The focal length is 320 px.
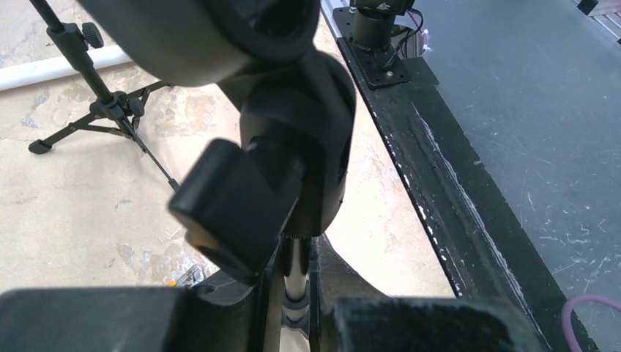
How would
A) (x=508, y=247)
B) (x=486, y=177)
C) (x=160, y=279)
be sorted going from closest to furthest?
(x=160, y=279) < (x=508, y=247) < (x=486, y=177)

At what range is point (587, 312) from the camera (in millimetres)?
328

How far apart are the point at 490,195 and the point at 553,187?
0.092 meters

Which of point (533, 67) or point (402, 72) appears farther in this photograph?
point (533, 67)

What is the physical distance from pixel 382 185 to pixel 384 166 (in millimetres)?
31

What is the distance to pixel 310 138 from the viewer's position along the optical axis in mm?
63

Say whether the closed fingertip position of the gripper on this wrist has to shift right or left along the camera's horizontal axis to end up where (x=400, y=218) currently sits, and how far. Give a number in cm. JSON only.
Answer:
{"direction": "right", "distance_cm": 10.9}

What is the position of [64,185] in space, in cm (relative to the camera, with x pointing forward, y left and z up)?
(36.7, 29.6, -0.8)

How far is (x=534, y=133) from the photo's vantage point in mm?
449

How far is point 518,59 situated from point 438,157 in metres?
0.278

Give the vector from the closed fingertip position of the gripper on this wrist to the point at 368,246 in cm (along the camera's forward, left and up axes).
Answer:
(20.8, -6.8, -5.3)

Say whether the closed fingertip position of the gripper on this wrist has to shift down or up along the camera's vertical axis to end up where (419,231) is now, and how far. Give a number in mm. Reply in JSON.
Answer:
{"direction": "down", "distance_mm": 38}

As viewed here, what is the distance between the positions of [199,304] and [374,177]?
37.6cm

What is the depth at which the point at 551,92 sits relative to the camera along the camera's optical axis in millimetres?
496

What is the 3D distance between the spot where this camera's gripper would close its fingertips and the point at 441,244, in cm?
26.6

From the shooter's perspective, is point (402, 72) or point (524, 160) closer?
point (524, 160)

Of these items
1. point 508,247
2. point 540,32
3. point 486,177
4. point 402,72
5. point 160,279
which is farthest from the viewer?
point 540,32

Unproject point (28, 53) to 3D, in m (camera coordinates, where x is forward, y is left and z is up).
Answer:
(0.472, 0.435, 0.190)

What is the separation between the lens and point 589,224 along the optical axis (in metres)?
0.381

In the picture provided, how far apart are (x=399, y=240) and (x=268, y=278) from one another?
11.86 inches

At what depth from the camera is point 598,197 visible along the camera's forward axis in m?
0.401

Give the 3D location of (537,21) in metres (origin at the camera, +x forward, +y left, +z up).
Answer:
(0.593, -0.423, 0.299)

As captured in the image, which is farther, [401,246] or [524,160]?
[524,160]

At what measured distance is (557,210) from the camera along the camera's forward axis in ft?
1.271

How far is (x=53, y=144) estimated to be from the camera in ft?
1.263

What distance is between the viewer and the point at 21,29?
49.6 centimetres

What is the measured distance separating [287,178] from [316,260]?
0.044m
